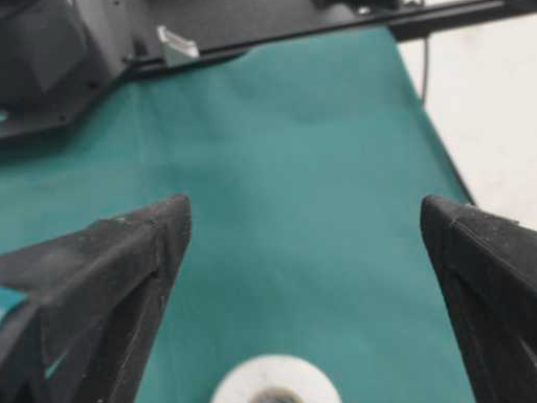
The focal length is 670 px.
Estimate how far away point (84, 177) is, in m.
0.512
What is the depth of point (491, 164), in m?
1.509
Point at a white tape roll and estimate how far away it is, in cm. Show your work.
Location: (265, 381)
Opposite edges: (221, 382), (330, 381)
Size in pixels = sqrt((330 - 221)^2 + (382 - 381)^2) = 109 px
True size: about 6.4 cm
Distance = focal length * true size / size in pixels = 670 * 6.4 / 109 = 39.3 cm
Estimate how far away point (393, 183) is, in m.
0.509
